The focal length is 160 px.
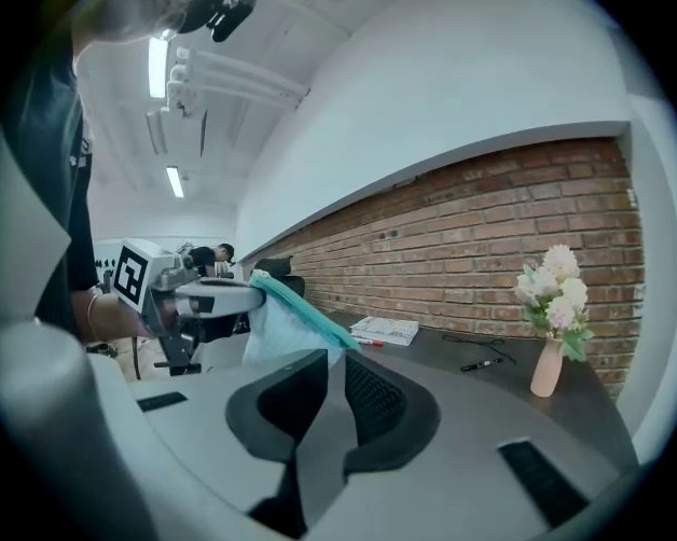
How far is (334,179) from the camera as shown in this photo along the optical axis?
876 mm

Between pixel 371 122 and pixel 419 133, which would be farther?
pixel 371 122

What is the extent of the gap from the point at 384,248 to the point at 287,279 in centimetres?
72.2

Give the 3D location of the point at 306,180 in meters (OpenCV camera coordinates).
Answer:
(-0.240, -0.677, 1.121)

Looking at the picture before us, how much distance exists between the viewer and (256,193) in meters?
2.34

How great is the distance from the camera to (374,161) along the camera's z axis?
660mm

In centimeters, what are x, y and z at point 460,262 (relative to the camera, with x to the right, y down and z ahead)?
(47.5, -3.1, 54.4)

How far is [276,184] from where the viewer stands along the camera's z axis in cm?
160.8

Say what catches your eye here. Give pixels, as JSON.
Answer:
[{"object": "pouch", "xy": [284, 318]}]

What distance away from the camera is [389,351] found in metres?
0.50

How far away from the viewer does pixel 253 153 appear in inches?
91.46

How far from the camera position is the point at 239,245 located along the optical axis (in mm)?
3495

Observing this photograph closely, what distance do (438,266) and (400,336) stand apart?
327 millimetres

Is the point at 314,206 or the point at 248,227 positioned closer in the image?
the point at 314,206

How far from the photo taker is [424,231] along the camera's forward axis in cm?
65.1

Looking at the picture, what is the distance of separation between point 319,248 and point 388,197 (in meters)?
0.66

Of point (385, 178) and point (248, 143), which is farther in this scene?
point (248, 143)

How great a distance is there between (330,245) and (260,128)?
7.538 ft
